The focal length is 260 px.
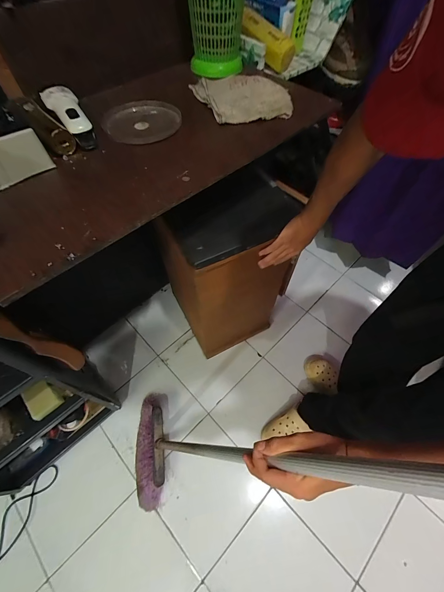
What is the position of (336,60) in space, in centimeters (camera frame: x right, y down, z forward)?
(35.6, -73.3, 80.9)

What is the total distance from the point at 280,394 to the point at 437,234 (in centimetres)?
85.0

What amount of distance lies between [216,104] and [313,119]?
17.9cm

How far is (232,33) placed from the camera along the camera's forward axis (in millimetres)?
520

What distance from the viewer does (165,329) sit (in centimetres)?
110.0

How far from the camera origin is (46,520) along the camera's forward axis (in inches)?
30.42

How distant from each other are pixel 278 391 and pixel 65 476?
756 mm

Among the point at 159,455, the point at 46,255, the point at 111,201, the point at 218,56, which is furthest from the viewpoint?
the point at 159,455

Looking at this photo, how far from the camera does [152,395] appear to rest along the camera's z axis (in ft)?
3.122

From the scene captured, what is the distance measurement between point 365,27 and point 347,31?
0.065 meters

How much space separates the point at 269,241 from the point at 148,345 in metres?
0.704

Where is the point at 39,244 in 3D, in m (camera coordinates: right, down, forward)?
(-0.215, -0.060, 0.306)

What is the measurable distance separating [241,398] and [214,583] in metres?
0.482

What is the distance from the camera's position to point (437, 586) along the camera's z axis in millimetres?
705

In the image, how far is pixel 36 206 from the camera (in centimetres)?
34.9

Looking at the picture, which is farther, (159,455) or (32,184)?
(159,455)

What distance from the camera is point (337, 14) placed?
0.672 m

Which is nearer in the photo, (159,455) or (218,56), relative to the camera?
(218,56)

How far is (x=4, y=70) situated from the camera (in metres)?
0.448

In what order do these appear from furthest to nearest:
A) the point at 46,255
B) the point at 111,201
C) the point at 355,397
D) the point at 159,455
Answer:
the point at 159,455 → the point at 355,397 → the point at 111,201 → the point at 46,255

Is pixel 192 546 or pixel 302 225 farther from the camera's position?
pixel 192 546

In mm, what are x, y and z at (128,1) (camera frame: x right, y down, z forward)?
(-185, -579, 512)

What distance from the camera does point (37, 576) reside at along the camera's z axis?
0.711 metres
